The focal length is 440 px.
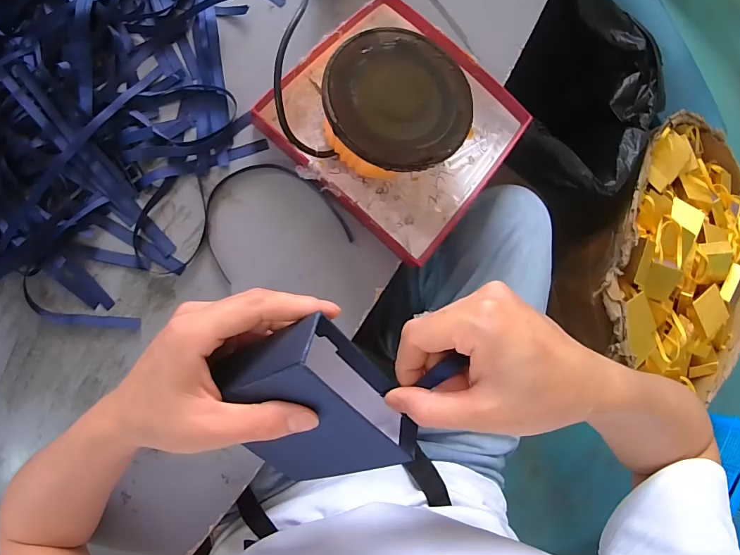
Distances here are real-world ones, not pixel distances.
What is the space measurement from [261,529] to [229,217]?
29.2cm

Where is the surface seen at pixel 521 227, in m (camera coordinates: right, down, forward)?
(0.174, -0.054, 0.479)

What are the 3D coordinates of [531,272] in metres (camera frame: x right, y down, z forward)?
(0.185, -0.003, 0.479)

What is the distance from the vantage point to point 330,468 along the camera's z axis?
236 millimetres

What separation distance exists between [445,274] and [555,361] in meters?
0.34

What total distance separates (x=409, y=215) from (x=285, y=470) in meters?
0.23

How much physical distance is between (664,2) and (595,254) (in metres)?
1.49

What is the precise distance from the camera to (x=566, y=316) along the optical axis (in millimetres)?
865

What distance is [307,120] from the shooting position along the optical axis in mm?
359

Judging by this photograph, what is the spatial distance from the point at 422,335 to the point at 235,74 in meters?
0.28

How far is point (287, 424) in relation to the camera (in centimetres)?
19.5

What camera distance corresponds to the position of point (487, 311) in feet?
0.66

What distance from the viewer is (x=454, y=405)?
0.21 metres

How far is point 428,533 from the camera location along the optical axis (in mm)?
279

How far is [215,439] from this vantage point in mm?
192

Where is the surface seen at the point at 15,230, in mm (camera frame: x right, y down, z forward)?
(-293, -33, 274)

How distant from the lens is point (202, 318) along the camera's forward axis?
195mm
